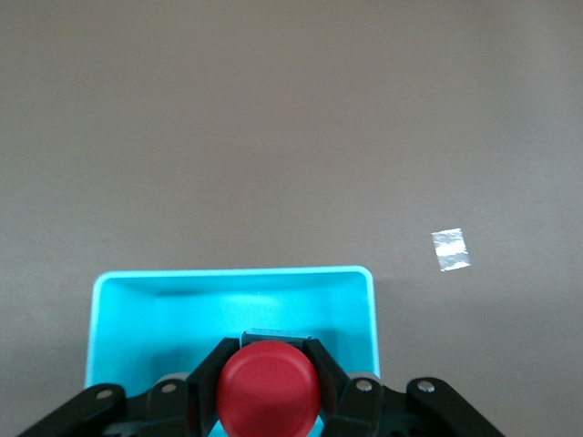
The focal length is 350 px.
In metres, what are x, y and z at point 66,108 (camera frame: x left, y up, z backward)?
(0.173, 0.086, -0.265)

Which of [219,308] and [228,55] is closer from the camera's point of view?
[219,308]

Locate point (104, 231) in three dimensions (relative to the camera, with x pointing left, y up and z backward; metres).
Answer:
(0.134, -0.007, -0.248)

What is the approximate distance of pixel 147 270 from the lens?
0.804 ft

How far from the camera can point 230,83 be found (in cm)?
27.9

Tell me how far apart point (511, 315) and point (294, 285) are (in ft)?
0.534

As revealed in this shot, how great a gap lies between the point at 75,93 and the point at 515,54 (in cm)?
36.5

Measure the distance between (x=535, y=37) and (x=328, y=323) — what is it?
0.307 m

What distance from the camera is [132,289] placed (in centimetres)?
20.8

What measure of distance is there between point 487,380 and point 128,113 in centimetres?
32.7

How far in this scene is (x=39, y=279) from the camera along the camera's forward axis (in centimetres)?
23.8

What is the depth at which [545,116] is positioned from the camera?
0.293 meters

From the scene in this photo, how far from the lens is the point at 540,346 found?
0.830ft

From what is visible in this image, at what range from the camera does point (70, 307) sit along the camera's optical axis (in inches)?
9.28

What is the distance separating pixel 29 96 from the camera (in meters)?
0.265

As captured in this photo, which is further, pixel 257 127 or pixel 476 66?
pixel 476 66

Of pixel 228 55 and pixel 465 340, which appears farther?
pixel 228 55

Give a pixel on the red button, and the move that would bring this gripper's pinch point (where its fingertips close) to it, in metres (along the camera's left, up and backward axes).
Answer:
(269, 391), offset (-0.001, 0.002, 0.039)
